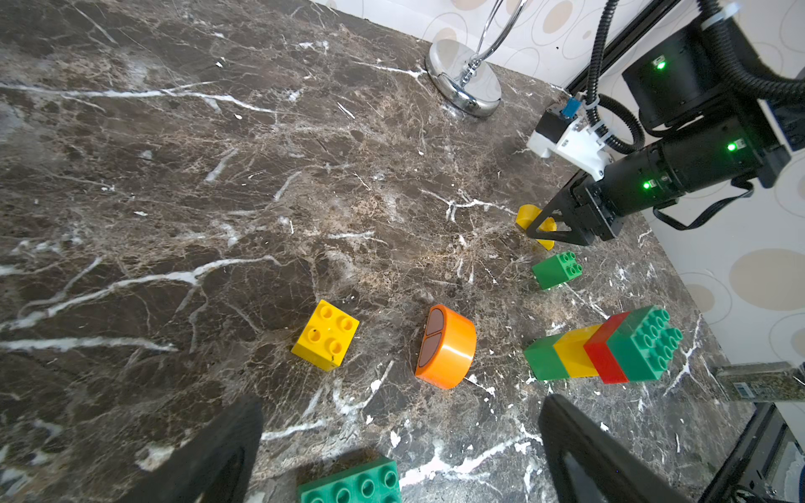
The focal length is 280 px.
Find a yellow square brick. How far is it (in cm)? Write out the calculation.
Position in the image: (325, 335)
Opposite edges: (306, 325), (347, 349)
Size in pixels = sqrt((347 - 306)**2 + (349 - 325)**2) = 48 px
Actual size ~ 3.1 cm
Depth = focal length * actual size / size in pixels = 280 * 3.1 / 48 = 18.1 cm
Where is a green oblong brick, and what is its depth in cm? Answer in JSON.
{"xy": [353, 483], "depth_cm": 17.9}
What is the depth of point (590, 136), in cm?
31.0
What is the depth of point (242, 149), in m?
0.26
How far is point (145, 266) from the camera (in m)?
0.19
